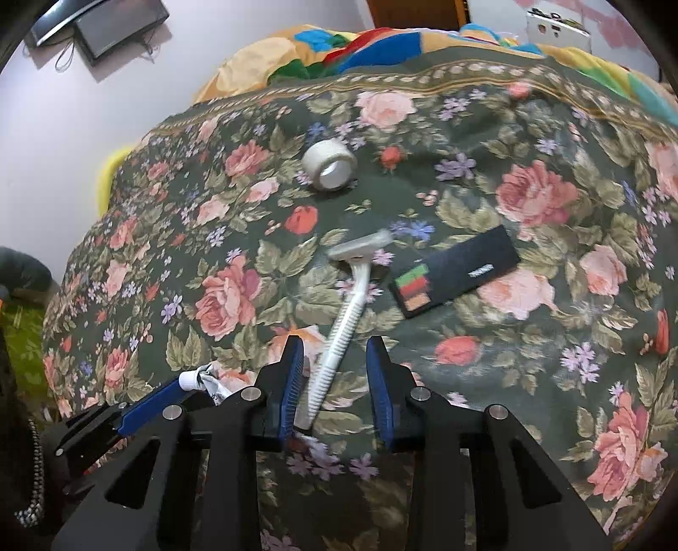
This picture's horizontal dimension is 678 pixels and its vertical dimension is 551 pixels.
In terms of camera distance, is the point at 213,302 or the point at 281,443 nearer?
the point at 281,443

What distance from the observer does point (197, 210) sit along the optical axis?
0.26 meters

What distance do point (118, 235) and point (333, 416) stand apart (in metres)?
0.38

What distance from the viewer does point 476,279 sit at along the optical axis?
0.12 meters

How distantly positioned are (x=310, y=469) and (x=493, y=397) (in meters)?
0.09

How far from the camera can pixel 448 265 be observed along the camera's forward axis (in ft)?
0.41

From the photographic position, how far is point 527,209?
0.419 ft

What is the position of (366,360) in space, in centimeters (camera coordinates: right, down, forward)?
(1.6, 3.7, 11.6)

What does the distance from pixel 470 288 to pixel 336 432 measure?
0.10 m

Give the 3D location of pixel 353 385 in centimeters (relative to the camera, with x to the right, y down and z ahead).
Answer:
(1.1, 5.1, 11.9)

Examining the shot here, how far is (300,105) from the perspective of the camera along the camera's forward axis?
0.22 meters

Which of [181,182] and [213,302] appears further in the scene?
[181,182]

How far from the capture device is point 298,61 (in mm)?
340

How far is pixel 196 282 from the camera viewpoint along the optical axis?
0.19m

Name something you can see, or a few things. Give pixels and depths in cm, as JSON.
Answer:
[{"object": "white disposable razor", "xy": [339, 322], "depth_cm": 13.3}, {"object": "tape roll", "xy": [331, 165], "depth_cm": 17.6}, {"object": "white cap", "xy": [188, 381], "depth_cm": 13.2}, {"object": "dark card", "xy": [458, 276], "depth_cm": 12.3}]

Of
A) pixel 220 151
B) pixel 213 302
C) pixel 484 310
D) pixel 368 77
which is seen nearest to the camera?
pixel 484 310

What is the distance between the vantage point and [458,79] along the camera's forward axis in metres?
0.15

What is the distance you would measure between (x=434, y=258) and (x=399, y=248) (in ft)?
0.09
